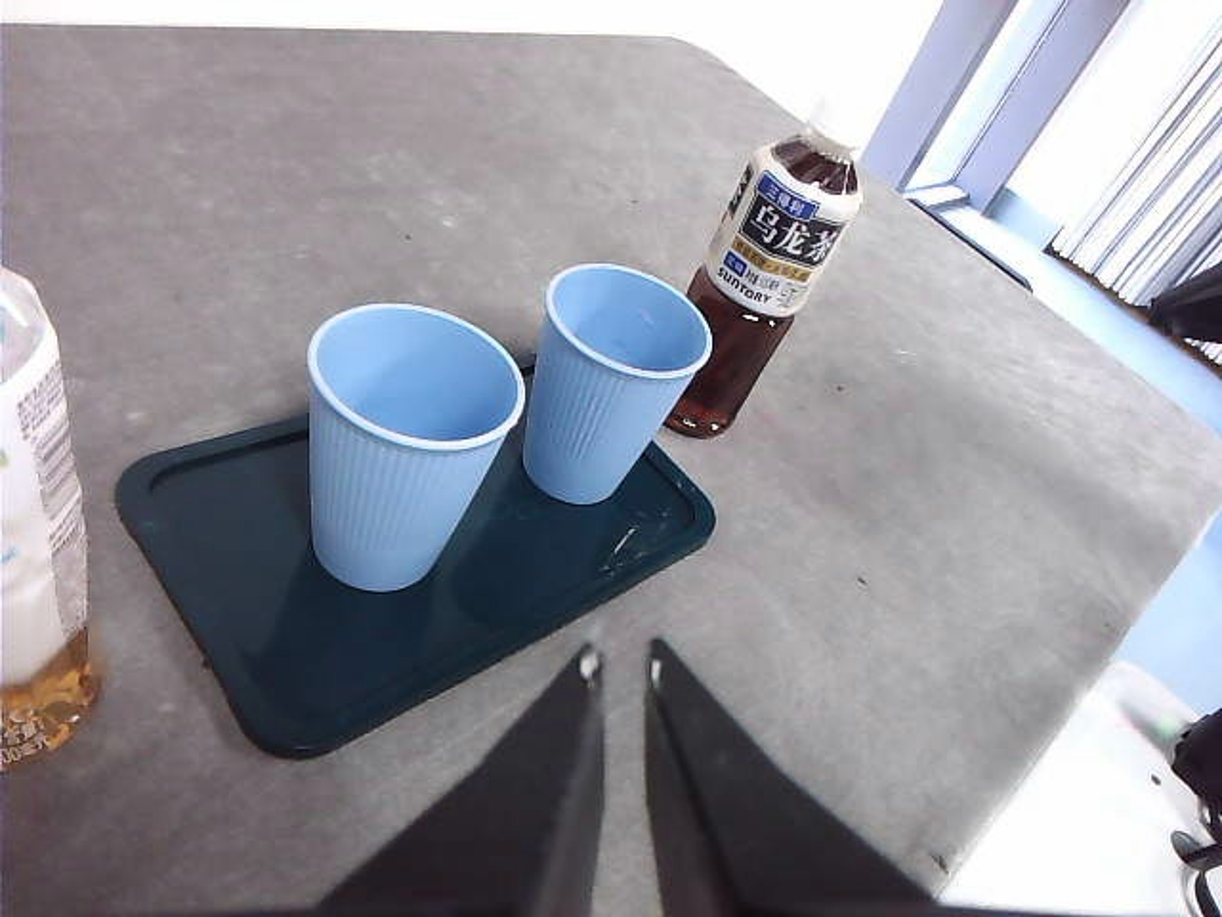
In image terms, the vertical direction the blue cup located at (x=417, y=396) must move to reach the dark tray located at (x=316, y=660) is down.
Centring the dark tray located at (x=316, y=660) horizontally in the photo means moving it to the right.
